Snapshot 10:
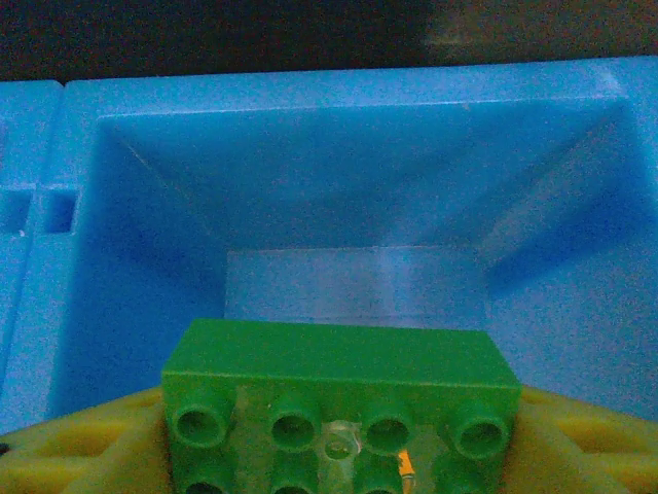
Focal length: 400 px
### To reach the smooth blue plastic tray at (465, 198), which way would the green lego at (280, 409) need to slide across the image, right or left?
right

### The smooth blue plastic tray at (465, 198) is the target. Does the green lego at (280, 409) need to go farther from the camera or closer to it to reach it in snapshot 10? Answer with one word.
farther

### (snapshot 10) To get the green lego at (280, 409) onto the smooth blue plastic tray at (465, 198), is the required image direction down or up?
up

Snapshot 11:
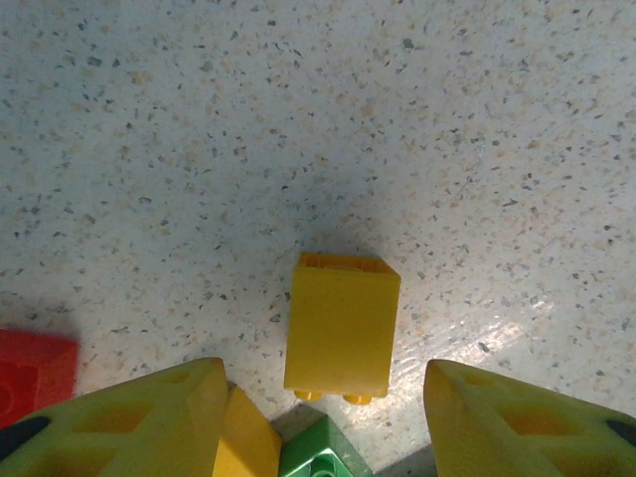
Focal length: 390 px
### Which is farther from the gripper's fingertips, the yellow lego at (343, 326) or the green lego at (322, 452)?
the green lego

